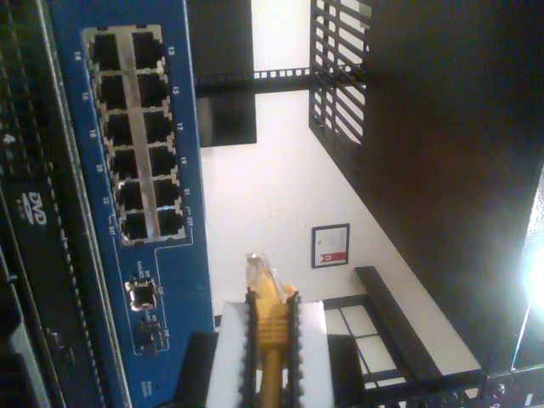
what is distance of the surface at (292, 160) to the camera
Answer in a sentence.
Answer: The depth of the surface at (292, 160) is 2727 mm.
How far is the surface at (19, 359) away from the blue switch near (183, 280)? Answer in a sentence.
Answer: The direct distance between the surface at (19, 359) and the blue switch near (183, 280) works out to 72 mm.
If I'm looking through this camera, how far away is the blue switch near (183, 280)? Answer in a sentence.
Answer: From where the picture was taken, the blue switch near (183, 280) is about 231 mm away.
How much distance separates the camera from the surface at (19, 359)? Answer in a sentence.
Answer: From the lens, the surface at (19, 359) is about 214 mm away.
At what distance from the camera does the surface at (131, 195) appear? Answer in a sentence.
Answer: From the viewpoint of this photo, the surface at (131, 195) is 207 mm away.
